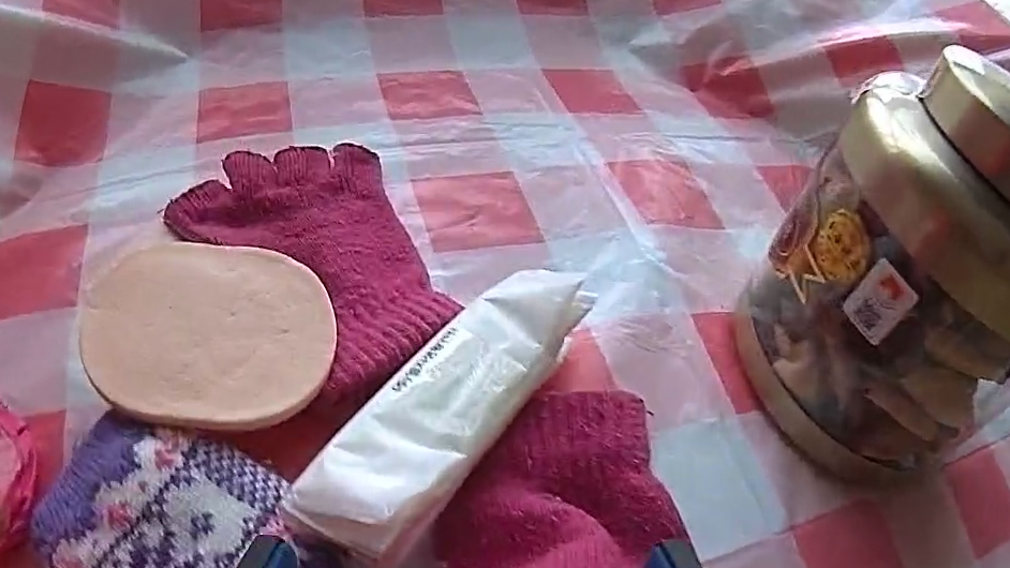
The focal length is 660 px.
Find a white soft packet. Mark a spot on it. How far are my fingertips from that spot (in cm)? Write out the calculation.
Where the fingertips would meet: at (465, 545), depth ≈ 13.1 cm
White soft packet: at (398, 462), depth ≈ 19.4 cm
Forward = object depth − fingertip depth = 19.4 − 13.1 = 6.3 cm
Right of the fingertips ≈ -2.0 cm
Down from the fingertips ≈ -0.8 cm
Total distance = √(forward² + right² + down²) = √(6.3² + (-2.0)² + (-0.8)²) = 6.7 cm
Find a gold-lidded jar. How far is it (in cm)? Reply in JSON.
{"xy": [939, 258], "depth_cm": 17.5}
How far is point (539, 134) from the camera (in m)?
0.369
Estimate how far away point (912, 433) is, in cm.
23.0
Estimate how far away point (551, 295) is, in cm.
24.5
